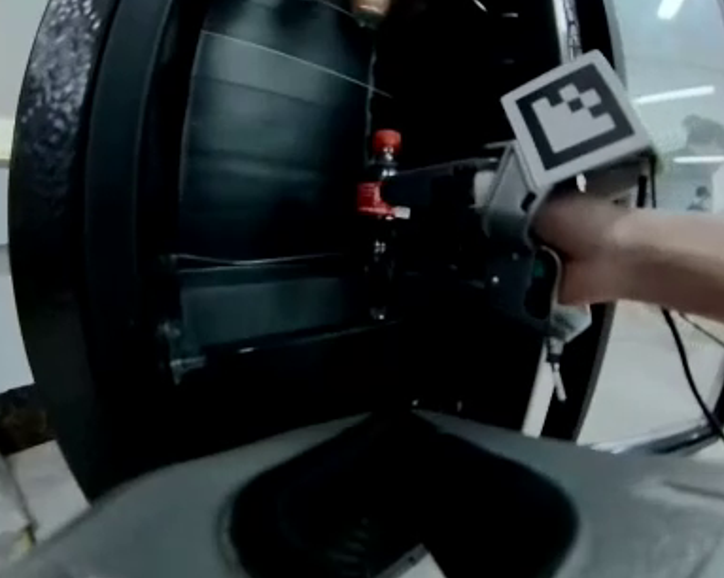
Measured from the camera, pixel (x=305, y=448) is 8cm away.
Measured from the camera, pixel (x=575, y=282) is 15cm away.
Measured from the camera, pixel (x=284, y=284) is 28cm away.
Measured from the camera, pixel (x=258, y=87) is 33cm away.
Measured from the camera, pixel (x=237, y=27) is 28cm away.
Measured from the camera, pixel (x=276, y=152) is 37cm away.
